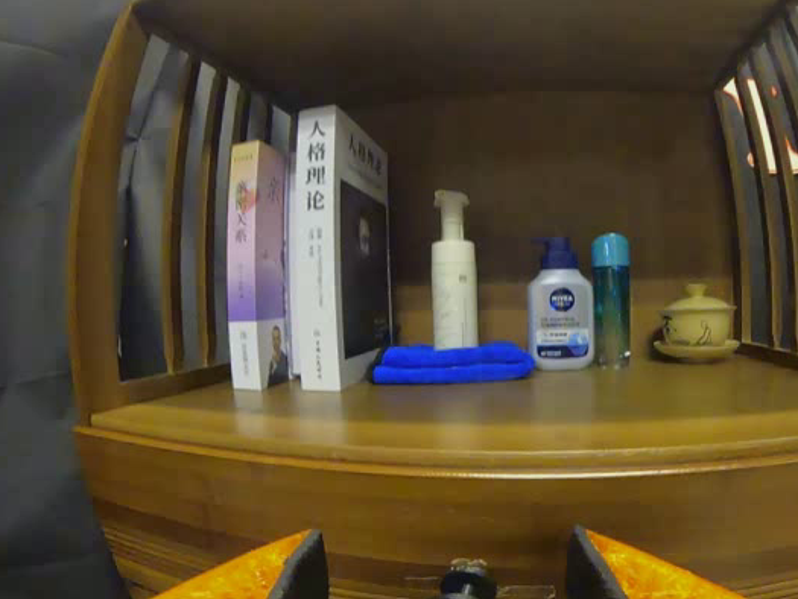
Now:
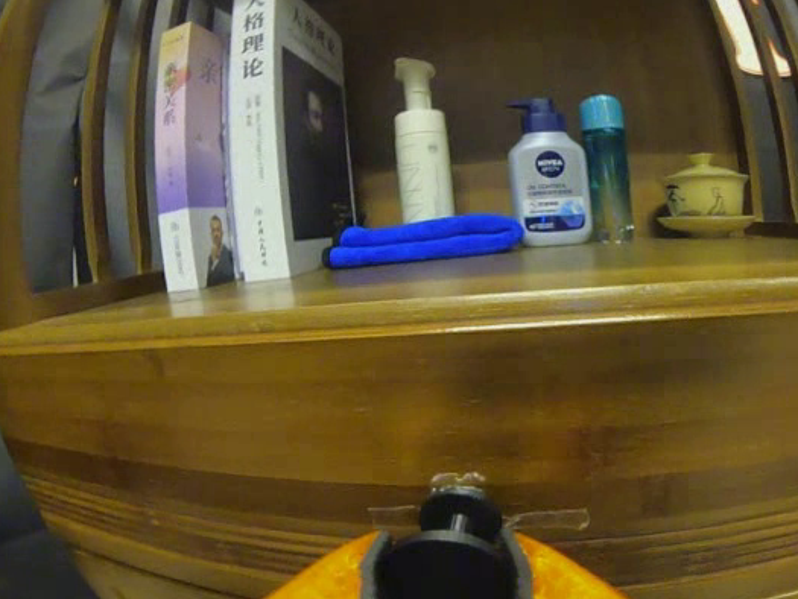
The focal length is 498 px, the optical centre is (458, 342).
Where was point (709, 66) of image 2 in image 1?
[715, 185]
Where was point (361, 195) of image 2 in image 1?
[397, 307]
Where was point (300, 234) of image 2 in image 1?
[349, 352]
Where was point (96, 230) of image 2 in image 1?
[172, 326]
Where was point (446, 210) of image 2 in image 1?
[471, 337]
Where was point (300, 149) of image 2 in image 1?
[351, 275]
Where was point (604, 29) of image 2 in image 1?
[623, 156]
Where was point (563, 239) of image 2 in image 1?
[568, 365]
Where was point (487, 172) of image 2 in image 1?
[509, 293]
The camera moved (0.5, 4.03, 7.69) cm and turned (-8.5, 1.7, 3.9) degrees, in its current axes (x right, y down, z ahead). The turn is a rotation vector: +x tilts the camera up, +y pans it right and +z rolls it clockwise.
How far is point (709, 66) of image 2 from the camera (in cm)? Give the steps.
Match in image 1: (715, 185)
Lens distortion: too large to triangulate
Estimated depth ≈ 39.7 cm
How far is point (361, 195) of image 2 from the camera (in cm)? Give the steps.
Match in image 1: (397, 307)
Lens distortion: too large to triangulate
Estimated depth ≈ 47.8 cm
